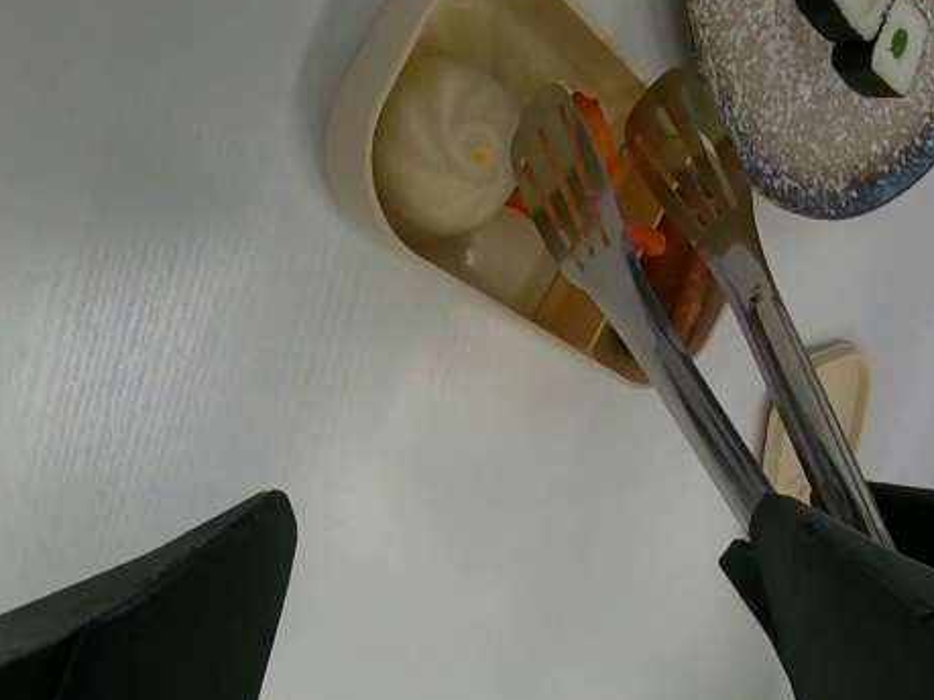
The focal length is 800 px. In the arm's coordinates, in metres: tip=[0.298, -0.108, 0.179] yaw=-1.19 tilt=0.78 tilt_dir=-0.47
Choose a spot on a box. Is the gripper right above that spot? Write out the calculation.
Box: pixel (355, 117)
Where the gripper would land: (244, 313)
Offset right in the picture ~ 0.035 m
Offset up in the picture ~ 0.065 m
Picture right, in the arm's axes = (cos(yaw), sin(yaw)) = (cos(-1.19), sin(-1.19)) = (0.372, -0.928)
Picture up, in the arm's axes = (-sin(yaw), cos(yaw)) = (0.928, 0.372)
Move = offset right * picture right + offset up * picture up = 0.035 * (0.372, -0.928) + 0.065 * (0.928, 0.372) = (0.073, -0.008) m
New position = tip + move = (0.298, -0.108) + (0.073, -0.008) = (0.371, -0.116) m
Length of the move = sqrt(0.073**2 + (-0.008)**2) = 0.073 m
Lined up (within 0.02 m)? 0.073 >= 0.02, so no
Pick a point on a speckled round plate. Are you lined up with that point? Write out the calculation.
Speckled round plate: pixel (780, 96)
Where the gripper would land: (244, 313)
Offset right in the picture ~ 0.264 m
Offset up in the picture ~ 0.071 m
Picture right, in the arm's axes = (cos(yaw), sin(yaw)) = (cos(-1.19), sin(-1.19)) = (0.372, -0.928)
Picture up, in the arm's axes = (-sin(yaw), cos(yaw)) = (0.928, 0.372)
Move = offset right * picture right + offset up * picture up = 0.264 * (0.372, -0.928) + 0.071 * (0.928, 0.372) = (0.164, -0.219) m
New position = tip + move = (0.298, -0.108) + (0.164, -0.219) = (0.462, -0.327) m
Length of the move = sqrt(0.164**2 + (-0.219)**2) = 0.274 m
Lined up (within 0.02 m)? 0.274 >= 0.02, so no
